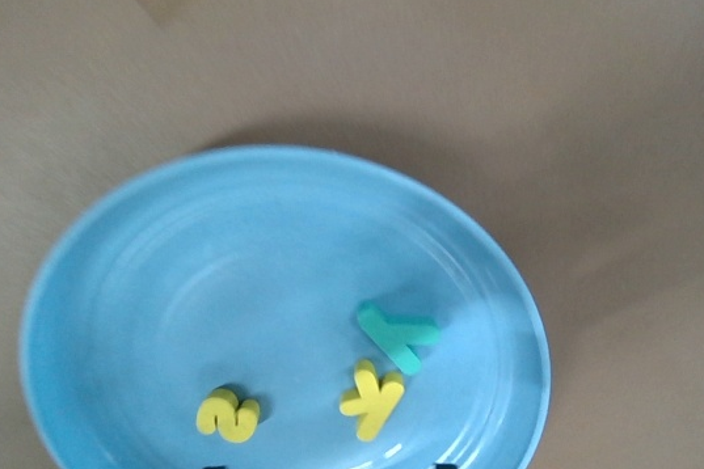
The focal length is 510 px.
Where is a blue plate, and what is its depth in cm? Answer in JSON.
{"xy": [112, 304], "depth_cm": 19.0}
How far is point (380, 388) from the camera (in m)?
0.208
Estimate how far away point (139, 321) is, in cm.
19.6
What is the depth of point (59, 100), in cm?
16.8
